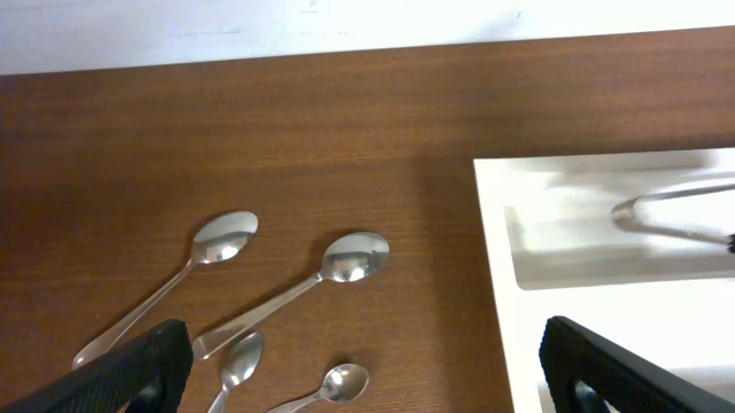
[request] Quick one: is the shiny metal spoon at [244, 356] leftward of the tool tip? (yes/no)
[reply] Yes
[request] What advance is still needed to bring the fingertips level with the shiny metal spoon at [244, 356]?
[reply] 5.9 inches
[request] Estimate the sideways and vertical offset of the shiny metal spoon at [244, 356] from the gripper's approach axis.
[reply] Left 4.0 inches / down 6.8 inches
